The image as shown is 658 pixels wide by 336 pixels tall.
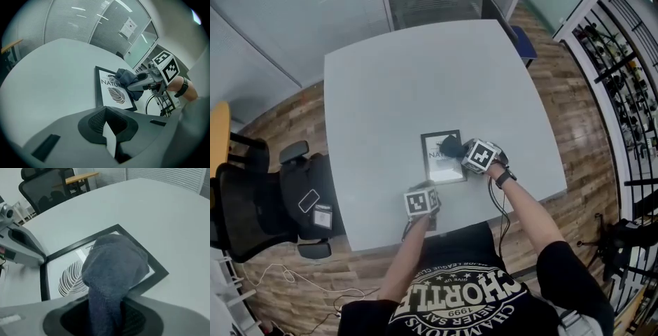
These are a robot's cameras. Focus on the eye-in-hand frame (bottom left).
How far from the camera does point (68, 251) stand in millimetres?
187

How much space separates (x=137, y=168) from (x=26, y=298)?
1663 mm

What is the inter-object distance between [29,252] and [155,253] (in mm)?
231

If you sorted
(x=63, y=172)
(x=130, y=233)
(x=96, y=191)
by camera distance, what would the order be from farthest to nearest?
(x=63, y=172) > (x=96, y=191) > (x=130, y=233)

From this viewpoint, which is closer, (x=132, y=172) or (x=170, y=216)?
(x=170, y=216)

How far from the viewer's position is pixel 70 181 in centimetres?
110.5

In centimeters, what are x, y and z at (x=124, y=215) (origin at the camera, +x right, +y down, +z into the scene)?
(5.8, -10.5, 24.3)

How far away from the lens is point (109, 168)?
1.358m

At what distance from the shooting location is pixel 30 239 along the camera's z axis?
0.499 ft

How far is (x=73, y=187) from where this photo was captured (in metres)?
1.978

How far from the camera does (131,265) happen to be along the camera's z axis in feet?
0.319

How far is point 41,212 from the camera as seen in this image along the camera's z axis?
2.675 feet

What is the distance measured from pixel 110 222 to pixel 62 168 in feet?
3.557

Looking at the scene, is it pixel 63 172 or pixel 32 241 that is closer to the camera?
pixel 32 241

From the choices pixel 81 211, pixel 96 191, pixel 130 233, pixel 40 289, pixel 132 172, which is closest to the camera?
pixel 40 289

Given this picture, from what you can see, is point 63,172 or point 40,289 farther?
point 63,172

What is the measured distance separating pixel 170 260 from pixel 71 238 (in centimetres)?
22.6

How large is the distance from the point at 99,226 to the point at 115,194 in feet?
0.790

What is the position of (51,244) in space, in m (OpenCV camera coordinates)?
(-0.143, -0.020, 0.216)

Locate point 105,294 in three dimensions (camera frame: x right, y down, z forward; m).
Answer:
(0.001, 0.038, 0.074)

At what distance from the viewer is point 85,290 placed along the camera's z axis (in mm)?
140

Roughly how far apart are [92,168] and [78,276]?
272.7 cm

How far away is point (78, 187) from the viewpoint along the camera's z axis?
1.717 meters
